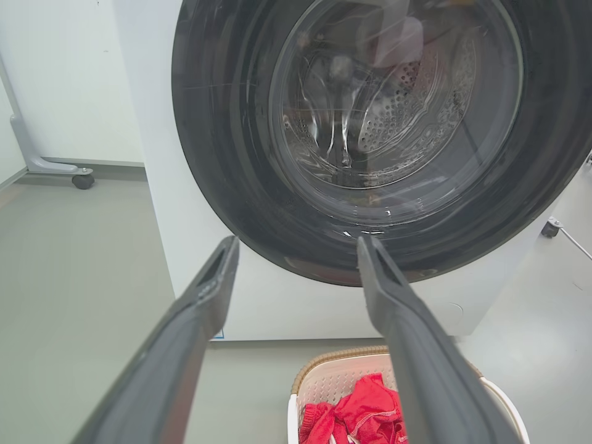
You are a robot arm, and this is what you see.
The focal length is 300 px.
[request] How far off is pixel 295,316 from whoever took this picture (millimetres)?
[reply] 585 millimetres
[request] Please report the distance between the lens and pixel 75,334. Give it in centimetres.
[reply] 55.3 centimetres
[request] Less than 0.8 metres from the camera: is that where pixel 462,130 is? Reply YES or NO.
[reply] YES
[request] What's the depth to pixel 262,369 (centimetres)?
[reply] 56.4 centimetres
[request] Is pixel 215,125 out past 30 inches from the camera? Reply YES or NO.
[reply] NO
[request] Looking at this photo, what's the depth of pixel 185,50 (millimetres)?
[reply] 308 millimetres
